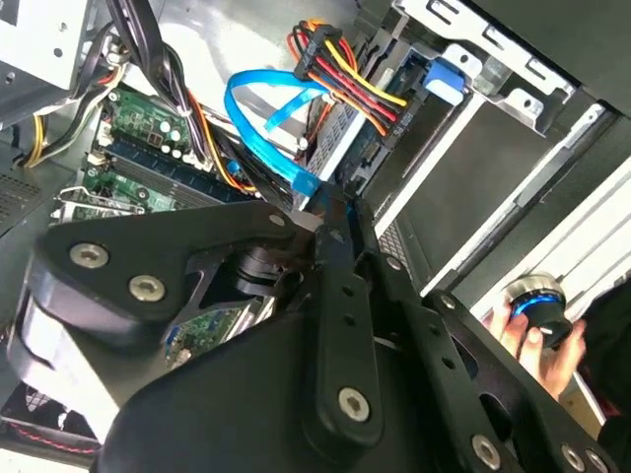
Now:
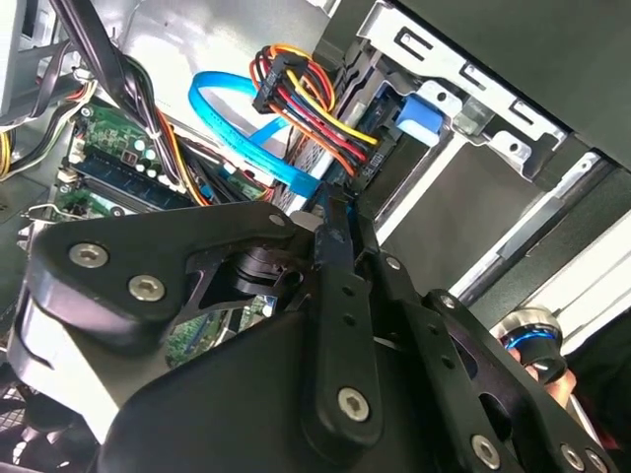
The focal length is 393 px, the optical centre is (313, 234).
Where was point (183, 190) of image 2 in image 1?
[209, 168]
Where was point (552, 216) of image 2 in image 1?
[562, 165]
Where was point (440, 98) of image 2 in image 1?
[462, 60]
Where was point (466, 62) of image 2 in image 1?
[488, 24]
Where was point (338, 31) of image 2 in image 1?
[374, 2]
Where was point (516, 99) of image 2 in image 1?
[531, 57]
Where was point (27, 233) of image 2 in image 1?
[58, 215]
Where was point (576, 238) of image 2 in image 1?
[584, 184]
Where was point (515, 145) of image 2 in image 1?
[528, 101]
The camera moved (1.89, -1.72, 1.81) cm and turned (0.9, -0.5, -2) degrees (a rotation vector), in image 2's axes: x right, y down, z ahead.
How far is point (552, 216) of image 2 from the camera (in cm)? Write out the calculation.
Same point in image 1: (562, 165)
Lens distortion: small
Without the rotation = (562, 165) rotated by (-0.9, 0.5, 2) degrees = (568, 180)
Parallax in y = 180 - 216 = -36 px
Pixels from centre = 180 - 234 = -54 px
Depth = (focal length * move down - pixels from centre * move ahead) / parallax = (393 * (-1.72) - (-54) * 1.81) / (-36) = (-675.96 - (-97.74)) / (-36) = -578.22 / (-36) = 16.1 cm
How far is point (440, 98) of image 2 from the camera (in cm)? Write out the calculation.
Same point in image 1: (462, 60)
Lens distortion: small
Without the rotation = (462, 60) rotated by (-0.9, 0.5, 2) degrees = (471, 72)
Parallax in x = 471 - 440 = 31 px
Pixels from centre = 471 - 313 = 158 px
Depth = (focal length * move right - pixels from centre * move ahead) / parallax = (393 * 1.89 - 158 * 1.81) / 31 = (742.77 - 285.98) / 31 = 456.79 / 31 = 14.7 cm
